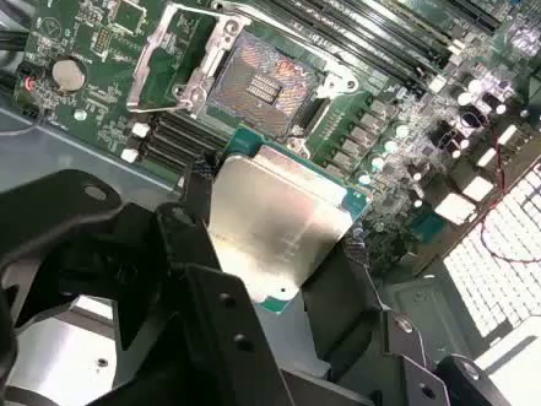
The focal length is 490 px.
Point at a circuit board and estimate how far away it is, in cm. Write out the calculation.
Pixel: (380, 69)
Edge pixels: (46, 115), (521, 115)
Apparent size = 521 − 46 = 475 px
Physical size ≈ 31.3 cm
Distance = focal length × physical size ÷ apparent size = 490 × 31.3 ÷ 475 = 32.3 cm
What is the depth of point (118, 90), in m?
0.315
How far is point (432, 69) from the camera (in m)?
0.293
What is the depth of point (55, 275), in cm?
10.0
